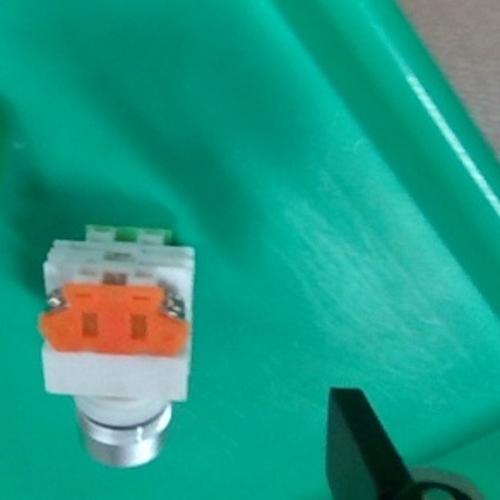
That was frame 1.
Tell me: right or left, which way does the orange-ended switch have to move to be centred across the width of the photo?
Right
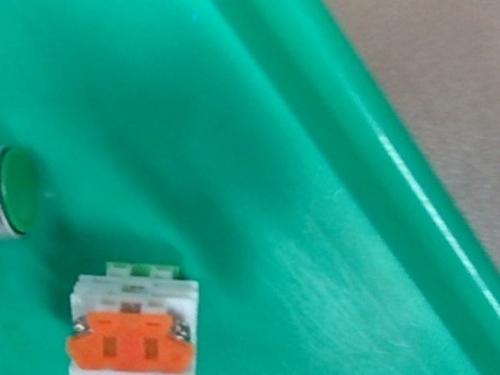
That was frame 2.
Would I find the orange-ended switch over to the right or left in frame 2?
Left
